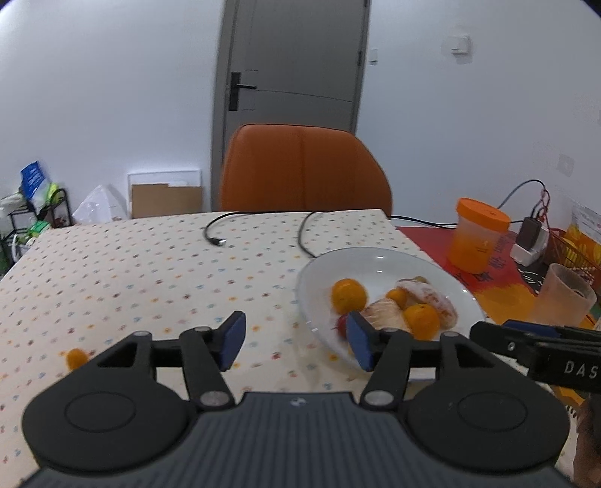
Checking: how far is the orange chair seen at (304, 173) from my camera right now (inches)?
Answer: Depth: 27 in.
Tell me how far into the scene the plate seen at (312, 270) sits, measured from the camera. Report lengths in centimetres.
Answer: I'd say 30 cm.
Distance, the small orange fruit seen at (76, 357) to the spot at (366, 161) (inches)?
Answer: 29 in or so.
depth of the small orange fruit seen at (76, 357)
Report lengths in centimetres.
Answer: The small orange fruit seen at (76, 357) sits about 17 cm away.
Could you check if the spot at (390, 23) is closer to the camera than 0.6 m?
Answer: no
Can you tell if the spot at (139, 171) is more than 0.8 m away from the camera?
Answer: yes
